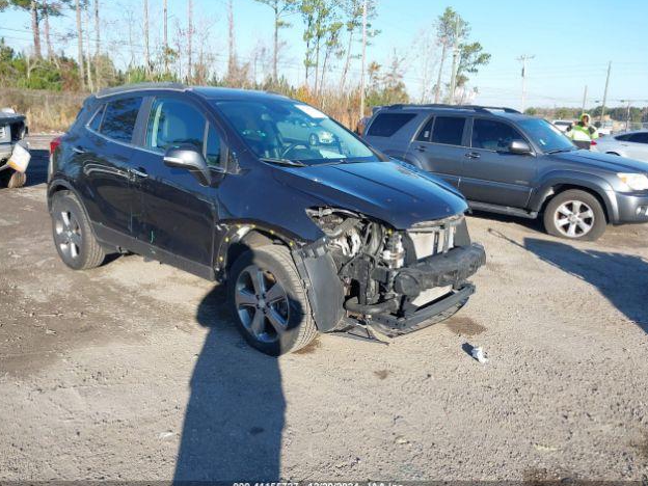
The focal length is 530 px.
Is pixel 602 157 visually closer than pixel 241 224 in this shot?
No

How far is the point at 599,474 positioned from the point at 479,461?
2.07 ft

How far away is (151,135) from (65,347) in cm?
189

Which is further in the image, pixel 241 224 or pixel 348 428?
pixel 241 224

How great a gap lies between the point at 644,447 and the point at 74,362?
3.73 meters

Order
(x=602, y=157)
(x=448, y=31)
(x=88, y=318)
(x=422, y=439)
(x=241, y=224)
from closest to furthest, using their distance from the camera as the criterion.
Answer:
(x=422, y=439) → (x=241, y=224) → (x=88, y=318) → (x=602, y=157) → (x=448, y=31)

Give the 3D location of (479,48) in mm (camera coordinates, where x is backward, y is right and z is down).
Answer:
(-45309, 13151, -16491)

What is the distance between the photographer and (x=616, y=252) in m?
7.34

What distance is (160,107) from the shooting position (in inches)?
184

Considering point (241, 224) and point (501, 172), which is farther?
point (501, 172)

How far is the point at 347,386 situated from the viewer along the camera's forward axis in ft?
11.9

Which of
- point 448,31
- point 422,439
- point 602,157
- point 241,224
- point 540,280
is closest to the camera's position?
point 422,439

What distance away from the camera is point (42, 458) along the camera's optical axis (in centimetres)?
282

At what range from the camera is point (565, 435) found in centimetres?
318

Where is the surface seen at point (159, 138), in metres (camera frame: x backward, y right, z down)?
(-4.61, -1.42, -0.90)

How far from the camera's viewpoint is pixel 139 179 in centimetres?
460

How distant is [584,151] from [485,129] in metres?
1.63

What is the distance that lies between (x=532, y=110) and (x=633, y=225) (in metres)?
53.6

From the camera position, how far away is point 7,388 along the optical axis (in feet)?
11.4

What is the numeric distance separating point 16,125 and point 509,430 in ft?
33.2

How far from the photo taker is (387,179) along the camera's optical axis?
13.4 feet

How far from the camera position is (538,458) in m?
2.96

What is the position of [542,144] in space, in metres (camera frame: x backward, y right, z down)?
(-8.17, 3.34, -1.50)
